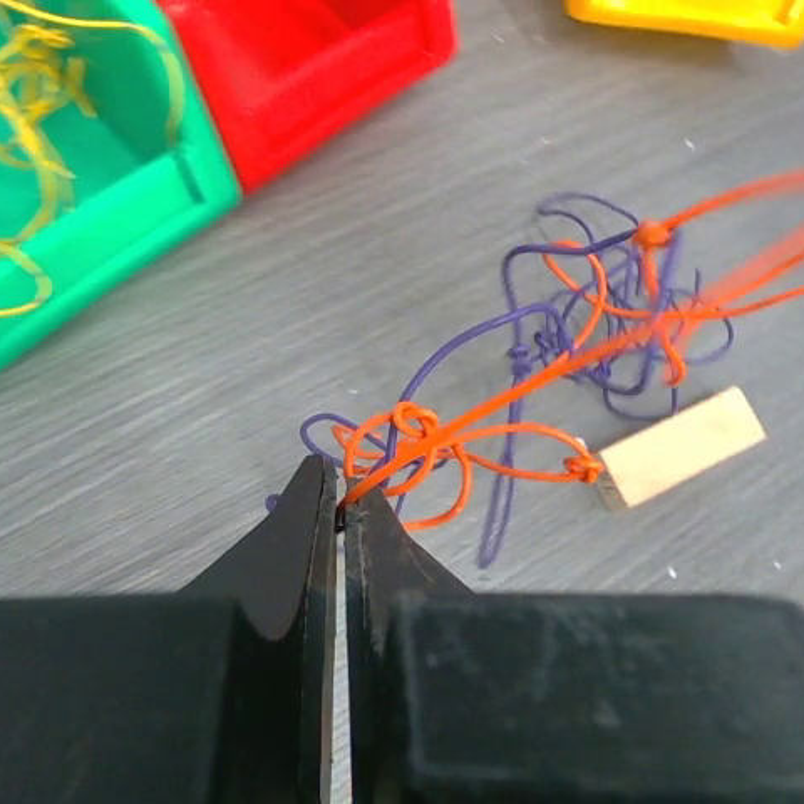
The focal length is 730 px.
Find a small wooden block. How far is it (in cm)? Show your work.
Pixel: (709, 431)
Opposite edges: (662, 421), (689, 477)
Apparent size = √((689 − 662)² + (477 − 421)²) = 62 px
Real size ≈ 2.4 cm
Distance = focal length × real size / apparent size = 730 × 2.4 / 62 = 28.3 cm
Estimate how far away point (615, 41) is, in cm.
36.8
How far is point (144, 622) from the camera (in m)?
0.036
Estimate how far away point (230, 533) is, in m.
0.259
